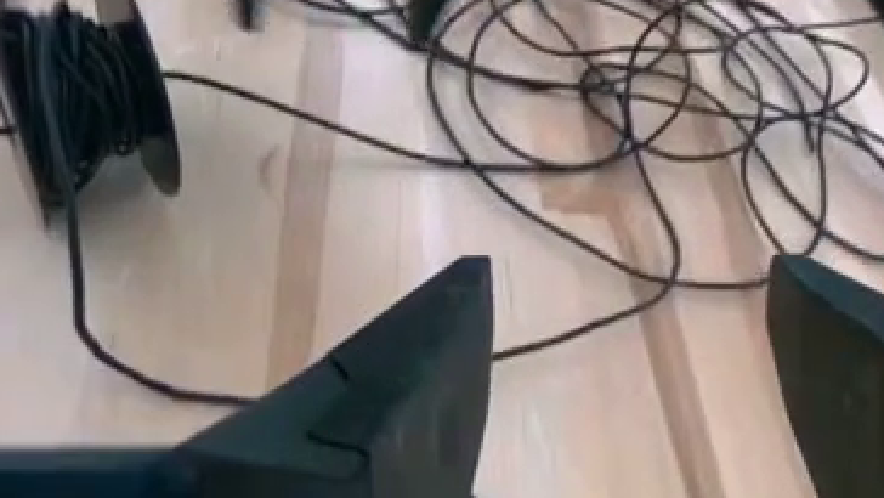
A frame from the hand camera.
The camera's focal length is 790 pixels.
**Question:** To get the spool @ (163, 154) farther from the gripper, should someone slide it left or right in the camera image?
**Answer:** left

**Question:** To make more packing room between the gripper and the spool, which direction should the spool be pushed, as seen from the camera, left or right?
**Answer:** left

